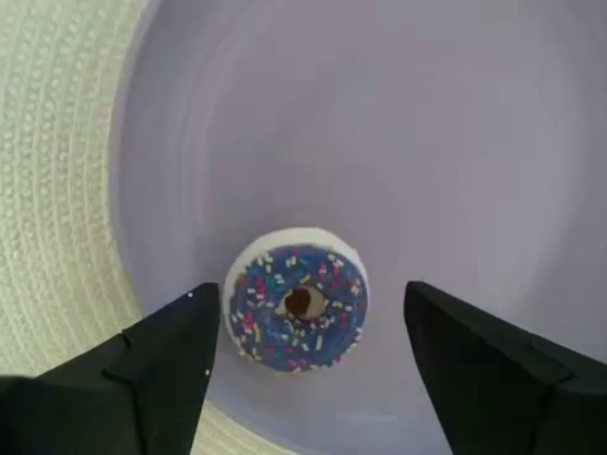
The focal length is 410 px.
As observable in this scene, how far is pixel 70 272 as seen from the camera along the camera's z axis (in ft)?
0.428

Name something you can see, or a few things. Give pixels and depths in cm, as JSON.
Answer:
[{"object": "tiny donut", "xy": [296, 300], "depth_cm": 13.0}, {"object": "purple plate", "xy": [441, 139], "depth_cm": 14.5}]

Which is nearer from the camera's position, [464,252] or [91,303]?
[91,303]

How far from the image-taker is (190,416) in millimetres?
81

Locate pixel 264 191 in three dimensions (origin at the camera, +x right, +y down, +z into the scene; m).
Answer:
(-0.013, -0.012, 0.132)

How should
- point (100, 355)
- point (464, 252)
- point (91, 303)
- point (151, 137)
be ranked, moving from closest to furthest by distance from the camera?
point (100, 355) → point (151, 137) → point (91, 303) → point (464, 252)

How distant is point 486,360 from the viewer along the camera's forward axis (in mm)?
73

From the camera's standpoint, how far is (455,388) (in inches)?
3.27

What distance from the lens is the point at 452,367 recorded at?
0.277 feet

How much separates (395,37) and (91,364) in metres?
0.126

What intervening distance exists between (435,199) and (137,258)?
0.103 metres

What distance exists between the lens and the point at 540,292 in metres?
0.159

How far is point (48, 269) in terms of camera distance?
12.9 centimetres

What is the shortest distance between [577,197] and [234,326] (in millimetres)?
134

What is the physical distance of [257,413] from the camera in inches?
5.26

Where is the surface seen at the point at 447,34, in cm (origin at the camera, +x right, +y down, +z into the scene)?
(4.7, -6.3, 13.8)

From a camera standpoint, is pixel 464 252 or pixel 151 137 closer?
pixel 151 137

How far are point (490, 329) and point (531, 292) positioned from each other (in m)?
0.096
